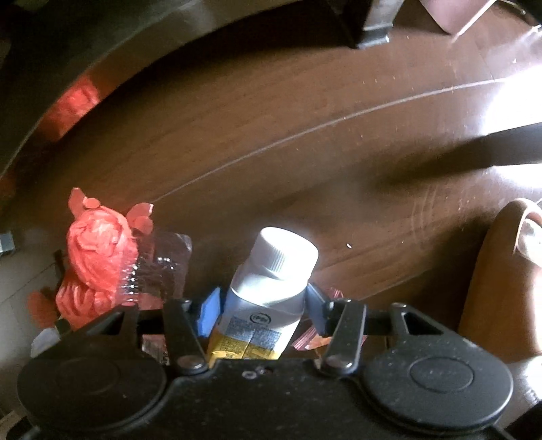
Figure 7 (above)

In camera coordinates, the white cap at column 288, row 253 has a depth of 4.7 inches.
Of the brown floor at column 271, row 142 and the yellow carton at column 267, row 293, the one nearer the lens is the yellow carton.
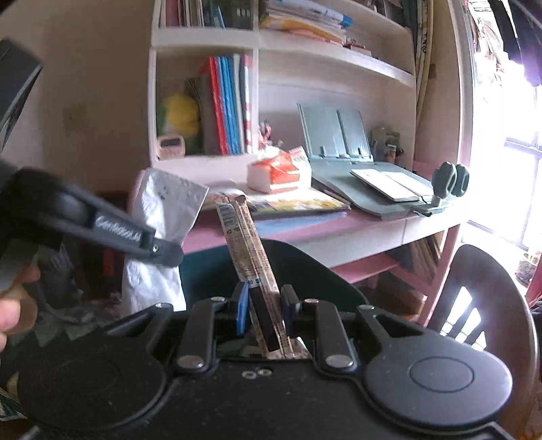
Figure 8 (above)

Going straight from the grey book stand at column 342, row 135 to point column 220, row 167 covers 19.3 inches.
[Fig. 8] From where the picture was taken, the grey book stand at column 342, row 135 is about 34.0 inches away.
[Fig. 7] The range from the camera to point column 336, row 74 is 6.8 inches.
